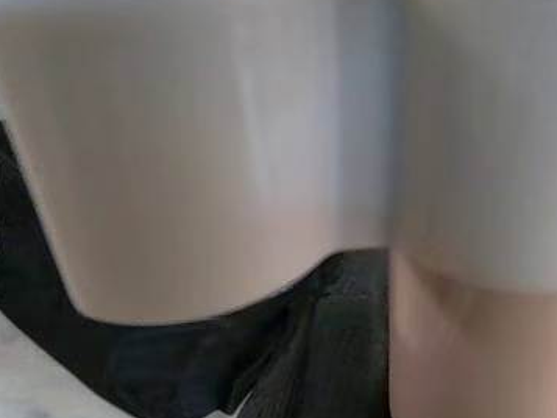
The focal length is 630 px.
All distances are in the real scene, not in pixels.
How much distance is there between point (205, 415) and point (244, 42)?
2.621 feet

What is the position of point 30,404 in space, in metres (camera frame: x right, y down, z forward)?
(-0.289, 0.232, 0.761)

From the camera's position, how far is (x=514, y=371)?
52mm

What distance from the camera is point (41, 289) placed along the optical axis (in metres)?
0.779

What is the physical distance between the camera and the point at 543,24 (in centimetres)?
4.8

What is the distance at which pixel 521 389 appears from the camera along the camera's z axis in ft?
0.167

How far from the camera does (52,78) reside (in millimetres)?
56

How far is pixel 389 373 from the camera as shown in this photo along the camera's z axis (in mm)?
58

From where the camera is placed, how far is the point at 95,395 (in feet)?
2.611

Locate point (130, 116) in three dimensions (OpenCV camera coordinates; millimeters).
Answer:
(-12, -8, 56)

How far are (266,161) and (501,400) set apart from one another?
3.0 cm

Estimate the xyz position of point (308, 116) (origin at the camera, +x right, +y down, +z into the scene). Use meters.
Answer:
(0.003, -0.009, 0.059)

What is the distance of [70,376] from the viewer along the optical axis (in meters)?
0.806

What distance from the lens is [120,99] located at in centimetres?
5.6

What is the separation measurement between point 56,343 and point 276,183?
0.804 metres

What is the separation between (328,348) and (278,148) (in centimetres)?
2.1

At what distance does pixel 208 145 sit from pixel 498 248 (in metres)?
0.028
